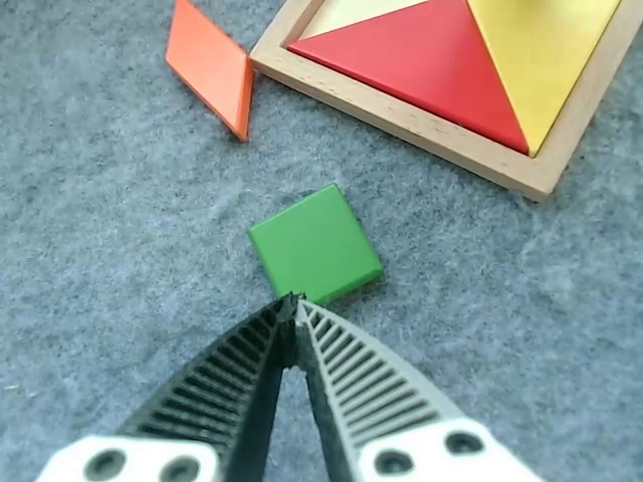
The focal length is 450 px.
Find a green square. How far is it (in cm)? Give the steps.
Location: (316, 245)
Edges: (266, 274), (362, 226)
Apparent span = √((362 - 266)² + (274 - 226)²) = 107 px
Physical span ≈ 3.6 cm
Distance = focal length × physical span / apparent span = 450 × 3.6 / 107 = 15.1 cm
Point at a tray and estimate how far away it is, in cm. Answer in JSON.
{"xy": [402, 122], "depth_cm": 16.0}
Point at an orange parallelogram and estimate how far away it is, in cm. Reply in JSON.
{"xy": [209, 65], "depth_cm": 17.9}
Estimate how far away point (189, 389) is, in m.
0.09
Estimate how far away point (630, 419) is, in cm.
12.9
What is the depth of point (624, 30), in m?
0.16
